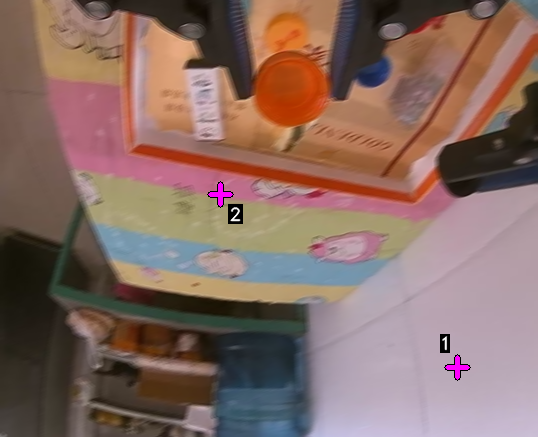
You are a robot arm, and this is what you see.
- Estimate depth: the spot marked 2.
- That's 359 mm.
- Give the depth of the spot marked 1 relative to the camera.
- It's about 336 mm away.
